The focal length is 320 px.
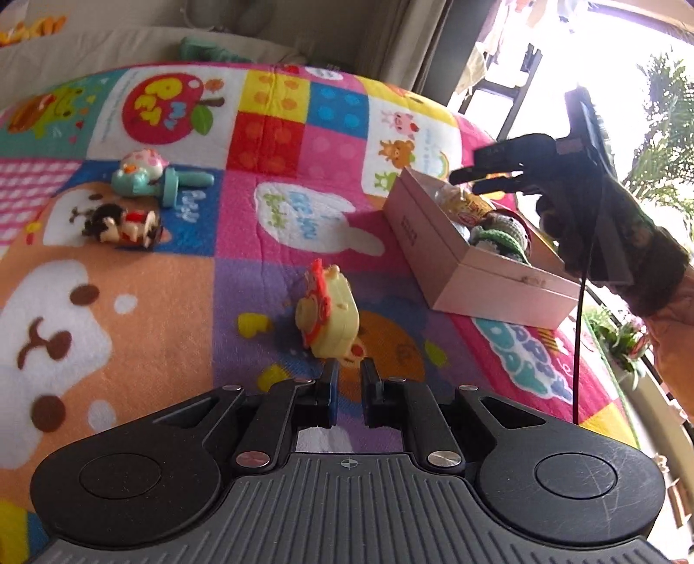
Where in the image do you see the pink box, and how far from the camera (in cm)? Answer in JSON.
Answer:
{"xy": [468, 268], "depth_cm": 25.8}

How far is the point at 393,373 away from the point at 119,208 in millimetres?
236

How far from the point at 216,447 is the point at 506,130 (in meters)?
3.04

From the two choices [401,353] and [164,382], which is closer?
[164,382]

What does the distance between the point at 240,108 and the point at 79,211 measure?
0.857 ft

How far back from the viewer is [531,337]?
311 millimetres

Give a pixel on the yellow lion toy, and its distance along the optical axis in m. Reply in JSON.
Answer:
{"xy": [328, 318], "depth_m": 0.178}

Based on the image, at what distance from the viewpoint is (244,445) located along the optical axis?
2.56 inches

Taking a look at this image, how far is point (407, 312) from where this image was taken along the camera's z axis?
26.9cm

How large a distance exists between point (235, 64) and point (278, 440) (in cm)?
53.9

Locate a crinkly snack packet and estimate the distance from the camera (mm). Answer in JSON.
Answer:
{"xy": [466, 203], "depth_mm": 380}

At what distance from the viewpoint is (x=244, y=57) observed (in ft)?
2.61

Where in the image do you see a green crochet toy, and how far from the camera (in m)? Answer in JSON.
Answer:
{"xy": [503, 236], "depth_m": 0.295}

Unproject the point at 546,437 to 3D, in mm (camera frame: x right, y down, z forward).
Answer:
(48, 36, 61)

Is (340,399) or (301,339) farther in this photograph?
(301,339)

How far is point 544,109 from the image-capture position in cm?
204.5

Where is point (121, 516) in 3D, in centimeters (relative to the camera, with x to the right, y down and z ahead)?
(-4.1, 4.1, 3.6)

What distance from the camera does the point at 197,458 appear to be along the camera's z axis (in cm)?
5.7

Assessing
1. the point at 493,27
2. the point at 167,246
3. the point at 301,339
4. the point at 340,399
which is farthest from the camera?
the point at 493,27

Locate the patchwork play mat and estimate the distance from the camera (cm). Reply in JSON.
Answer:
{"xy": [268, 242], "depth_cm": 27.9}

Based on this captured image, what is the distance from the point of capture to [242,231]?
28.0 cm

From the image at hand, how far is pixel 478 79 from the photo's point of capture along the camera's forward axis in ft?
4.25
